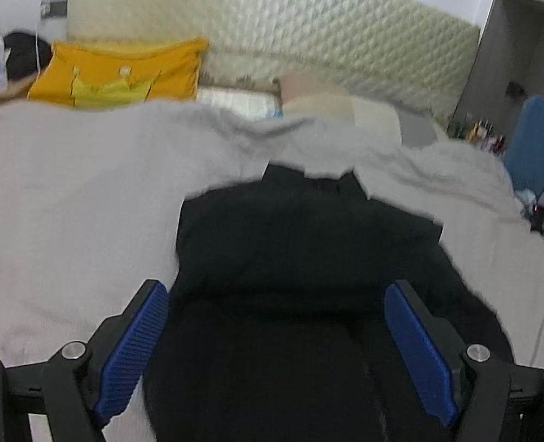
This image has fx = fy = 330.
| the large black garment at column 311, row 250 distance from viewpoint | 17.9 in |
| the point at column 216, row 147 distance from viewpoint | 29.8 in |
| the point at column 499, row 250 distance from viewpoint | 28.6 in |
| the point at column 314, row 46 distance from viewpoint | 45.1 in |
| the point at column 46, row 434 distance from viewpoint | 10.6 in |
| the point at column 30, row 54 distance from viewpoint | 38.1 in |
